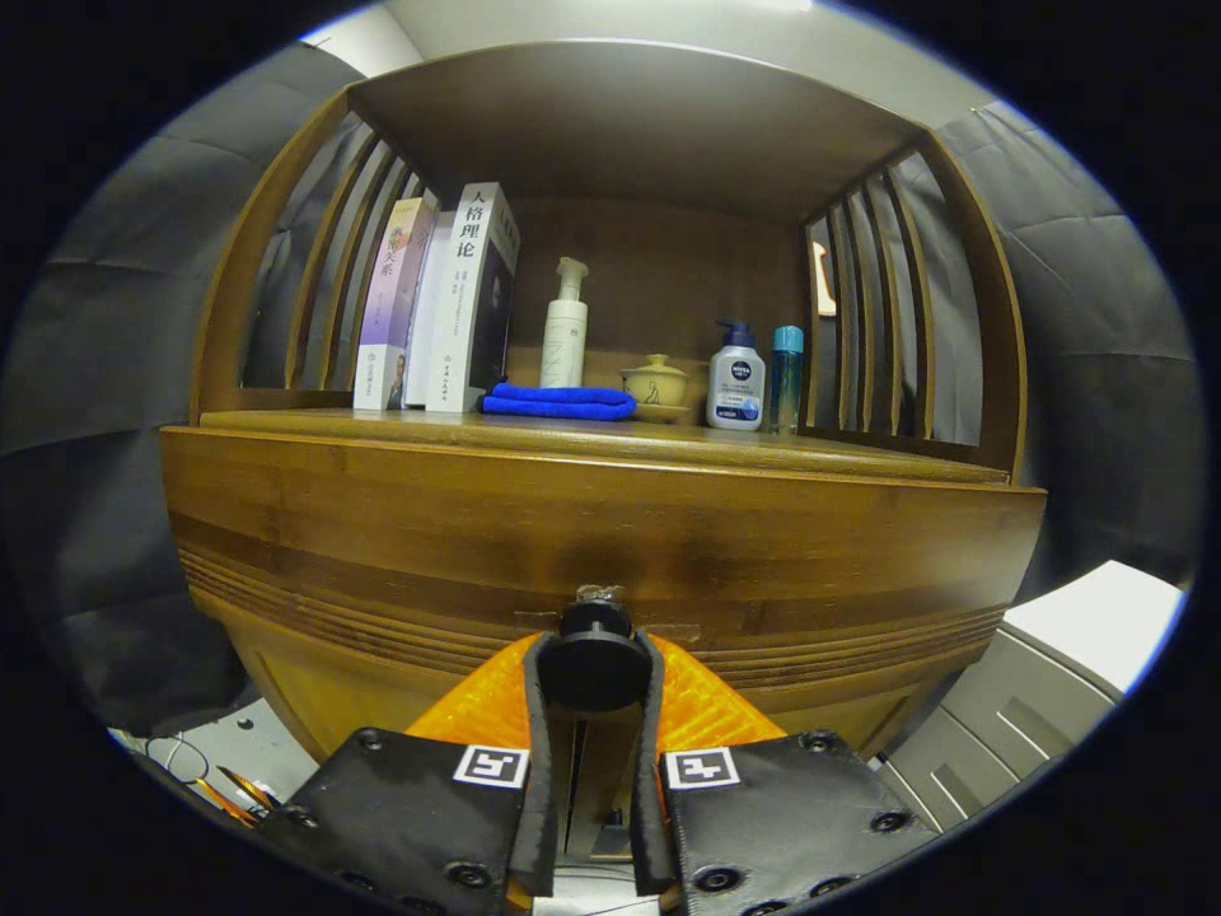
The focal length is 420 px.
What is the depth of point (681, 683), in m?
0.110
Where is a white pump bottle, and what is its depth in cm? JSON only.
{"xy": [565, 325], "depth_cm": 39.5}
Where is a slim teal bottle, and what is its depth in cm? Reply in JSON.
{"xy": [786, 377], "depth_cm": 42.5}
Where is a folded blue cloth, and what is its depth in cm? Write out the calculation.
Position in the image: (560, 402)
Edges: (484, 398), (636, 406)
Apparent span = √((636 − 484)² + (406 − 398)²) = 152 px
Physical span ≈ 13.2 cm
Depth = focal length × physical span / apparent span = 420 × 13.2 / 152 = 36.5 cm
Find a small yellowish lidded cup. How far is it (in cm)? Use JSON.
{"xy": [656, 384], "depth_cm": 41.8}
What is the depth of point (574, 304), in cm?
39.4
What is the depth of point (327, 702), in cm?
18.0
